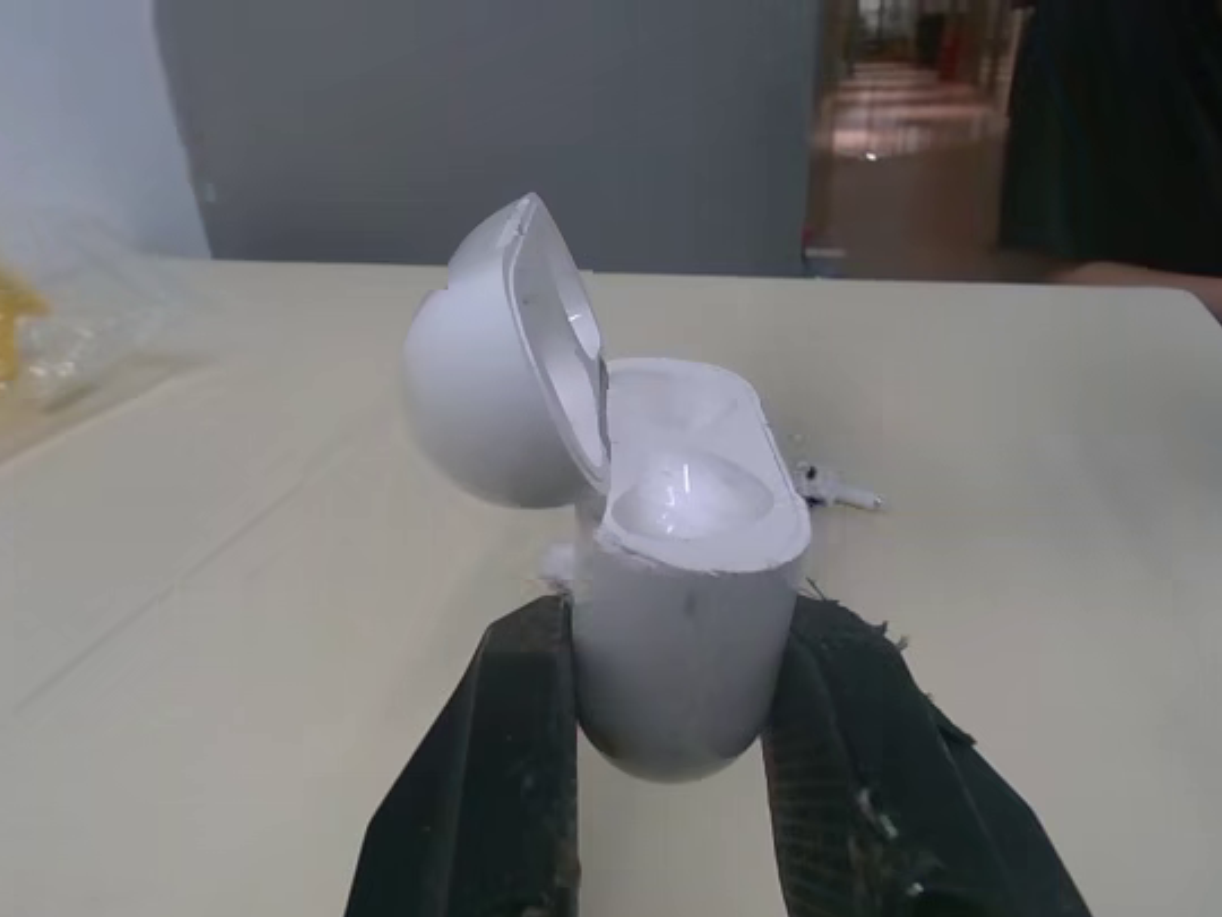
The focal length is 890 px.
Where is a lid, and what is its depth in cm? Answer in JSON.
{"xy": [505, 379], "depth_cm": 7.2}
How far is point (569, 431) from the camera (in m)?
0.077
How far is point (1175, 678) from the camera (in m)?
0.234
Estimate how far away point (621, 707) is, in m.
0.081
